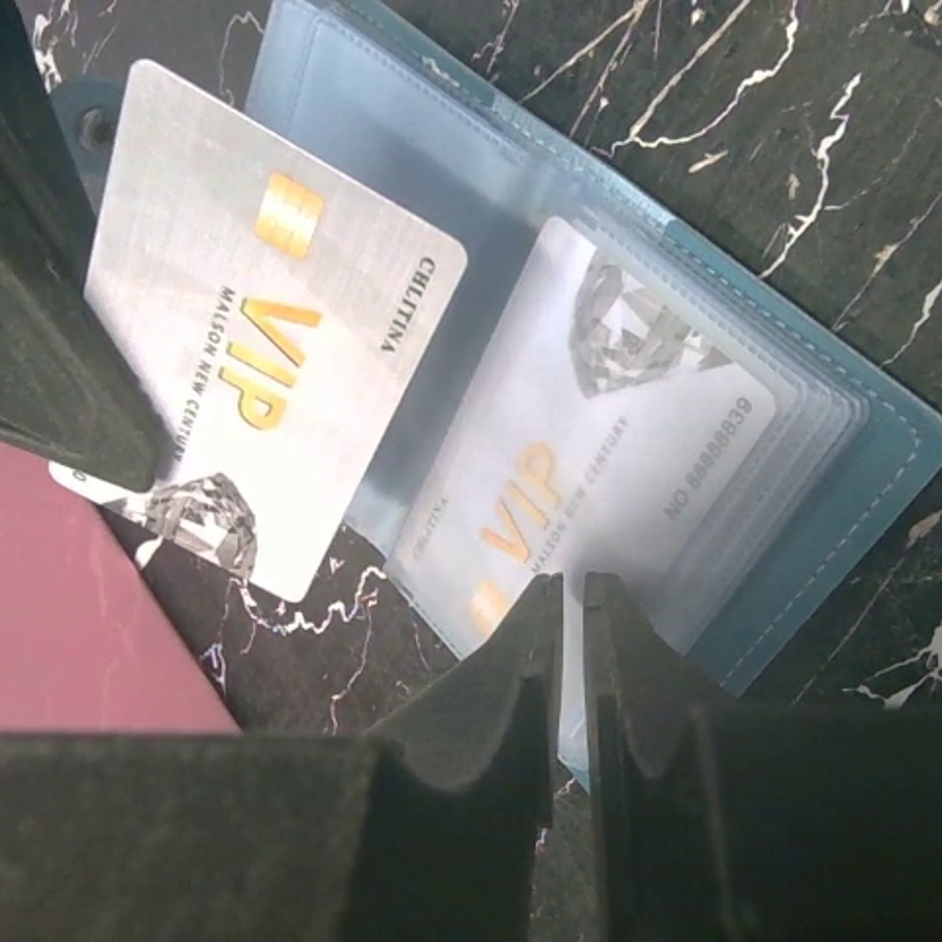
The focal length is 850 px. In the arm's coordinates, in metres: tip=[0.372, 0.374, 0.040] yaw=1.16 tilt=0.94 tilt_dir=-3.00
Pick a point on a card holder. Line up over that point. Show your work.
Card holder: pixel (360, 93)
Where the gripper would land: (610, 557)
Gap right in the image ≈ -0.048 m
Gap up in the image ≈ 0.092 m
Image right, in the arm's axes = (cos(yaw), sin(yaw)) = (cos(1.16), sin(1.16)) = (0.399, 0.917)
Image up, in the arm's axes = (-sin(yaw), cos(yaw)) = (-0.917, 0.399)
Move = gap right × image right + gap up × image up = -0.048 × (0.399, 0.917) + 0.092 × (-0.917, 0.399) = (-0.104, -0.007) m
Target = tip + move = (0.372, 0.374) + (-0.104, -0.007) = (0.268, 0.367) m
Length of the move = √((-0.104)² + (-0.007)²) = 0.104 m
Lined up already (within 0.02 m)? 0.104 ≥ 0.02, so no
